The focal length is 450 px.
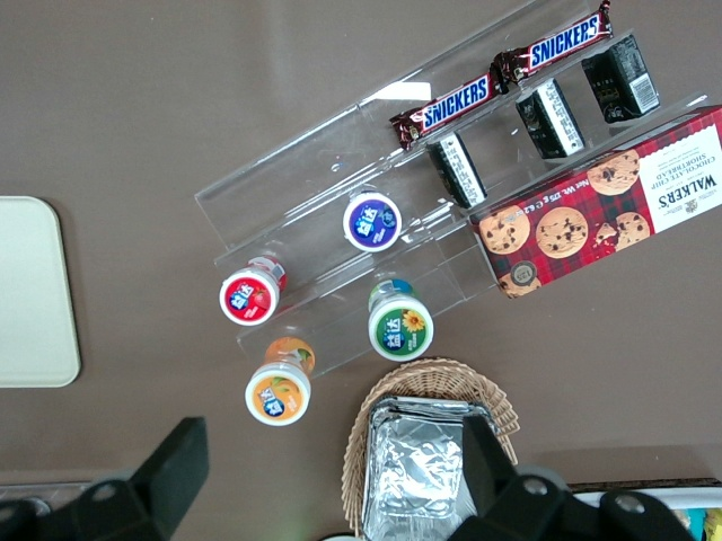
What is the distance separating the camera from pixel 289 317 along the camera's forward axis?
569 mm

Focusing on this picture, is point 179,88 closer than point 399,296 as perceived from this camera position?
No

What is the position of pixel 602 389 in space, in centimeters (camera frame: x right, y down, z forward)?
(32.9, 17.2, 63.1)

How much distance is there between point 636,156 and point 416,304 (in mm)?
221

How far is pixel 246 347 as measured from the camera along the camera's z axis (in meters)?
0.53

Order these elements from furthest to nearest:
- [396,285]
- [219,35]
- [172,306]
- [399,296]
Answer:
[172,306]
[219,35]
[396,285]
[399,296]

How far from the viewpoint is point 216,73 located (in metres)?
0.54

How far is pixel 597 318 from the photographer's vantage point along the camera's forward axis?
1.990ft

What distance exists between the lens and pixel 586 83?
0.52m

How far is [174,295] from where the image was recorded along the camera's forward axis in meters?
0.59

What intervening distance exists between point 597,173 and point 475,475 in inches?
13.15

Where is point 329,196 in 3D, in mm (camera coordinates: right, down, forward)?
(-47, -88, 559)

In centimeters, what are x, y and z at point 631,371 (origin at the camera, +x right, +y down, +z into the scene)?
(36.6, 14.5, 62.6)

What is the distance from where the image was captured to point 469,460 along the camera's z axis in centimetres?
13.0

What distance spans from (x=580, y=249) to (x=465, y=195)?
11.1 centimetres

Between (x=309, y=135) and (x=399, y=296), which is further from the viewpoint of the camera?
(x=309, y=135)

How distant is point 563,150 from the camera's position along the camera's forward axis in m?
0.41

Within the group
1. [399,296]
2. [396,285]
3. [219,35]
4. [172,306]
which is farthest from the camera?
[172,306]

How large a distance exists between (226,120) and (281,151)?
0.248ft

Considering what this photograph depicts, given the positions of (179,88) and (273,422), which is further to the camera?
(179,88)

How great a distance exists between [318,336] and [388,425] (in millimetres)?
143

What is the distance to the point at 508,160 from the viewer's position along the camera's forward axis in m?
0.56

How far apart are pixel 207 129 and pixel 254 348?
27.5cm
